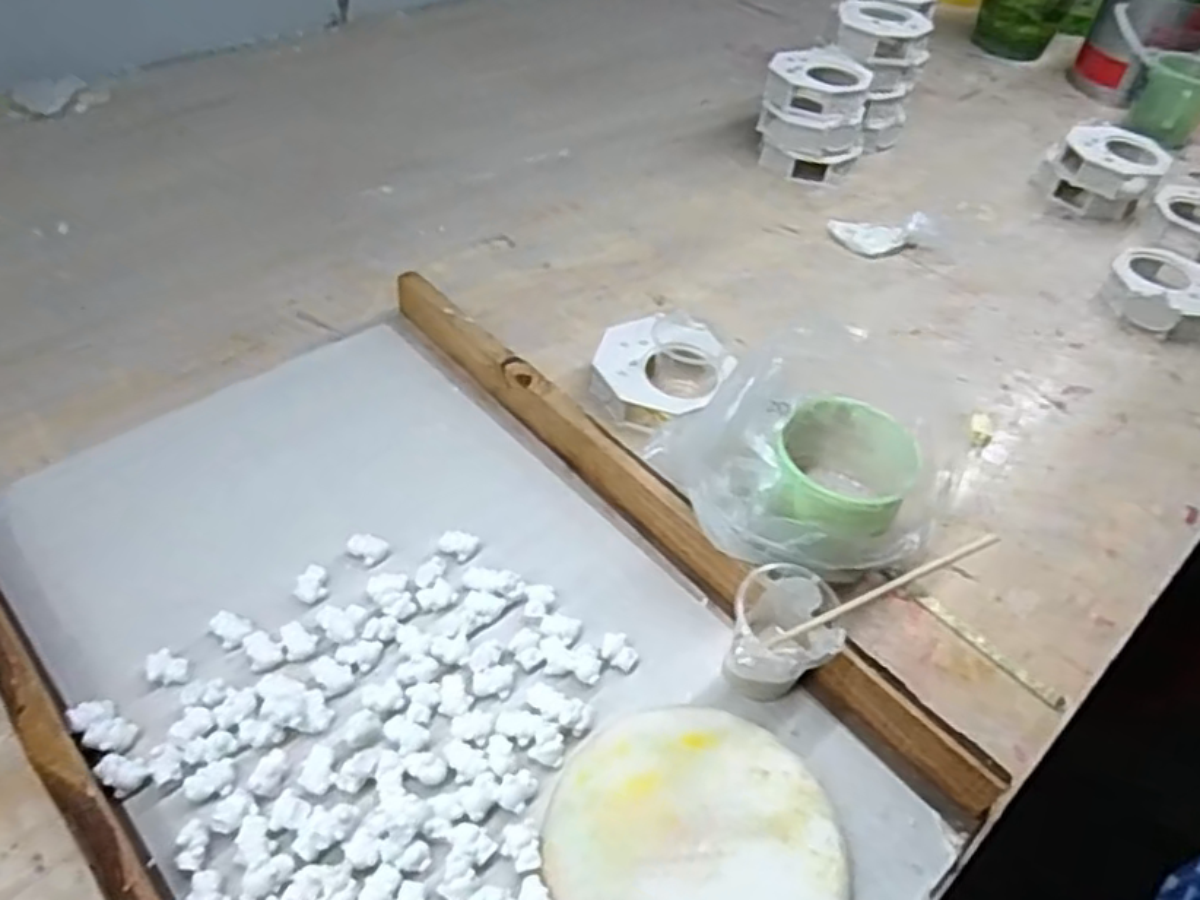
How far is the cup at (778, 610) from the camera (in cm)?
53.7
